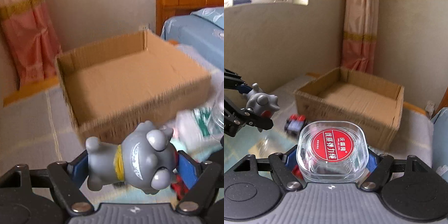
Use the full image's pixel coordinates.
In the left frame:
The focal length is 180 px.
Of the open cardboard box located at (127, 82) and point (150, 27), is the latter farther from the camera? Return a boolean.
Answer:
True
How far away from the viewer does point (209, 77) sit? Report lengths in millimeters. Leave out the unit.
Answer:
288
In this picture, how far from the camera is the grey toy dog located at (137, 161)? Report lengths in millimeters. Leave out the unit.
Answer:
119
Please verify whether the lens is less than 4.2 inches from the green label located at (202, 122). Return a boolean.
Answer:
False
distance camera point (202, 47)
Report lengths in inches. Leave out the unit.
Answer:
30.8
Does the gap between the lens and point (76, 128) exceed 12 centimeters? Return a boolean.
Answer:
True
